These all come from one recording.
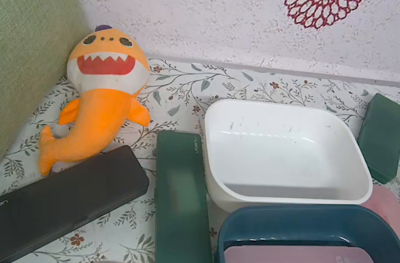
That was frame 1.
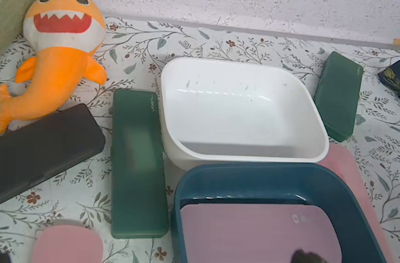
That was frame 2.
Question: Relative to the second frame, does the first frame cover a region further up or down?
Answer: up

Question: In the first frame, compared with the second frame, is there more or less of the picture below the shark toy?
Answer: less

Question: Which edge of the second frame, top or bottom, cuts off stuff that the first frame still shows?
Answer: top

